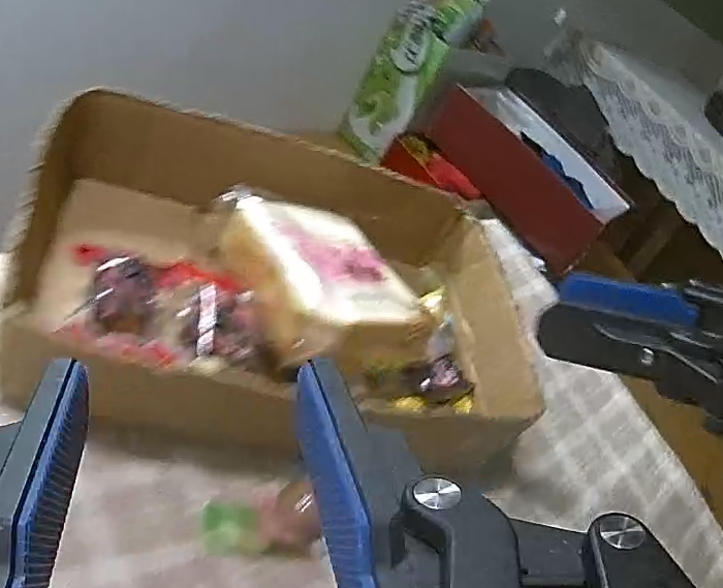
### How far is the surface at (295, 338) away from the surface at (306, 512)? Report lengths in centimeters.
7.8 cm

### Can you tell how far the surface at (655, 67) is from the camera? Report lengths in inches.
55.5 in

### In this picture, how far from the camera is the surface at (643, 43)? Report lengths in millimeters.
1374 mm

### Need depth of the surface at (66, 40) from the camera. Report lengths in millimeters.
609 mm

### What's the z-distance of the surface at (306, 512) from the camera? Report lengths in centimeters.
27.0 cm

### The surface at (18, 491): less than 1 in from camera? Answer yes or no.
no

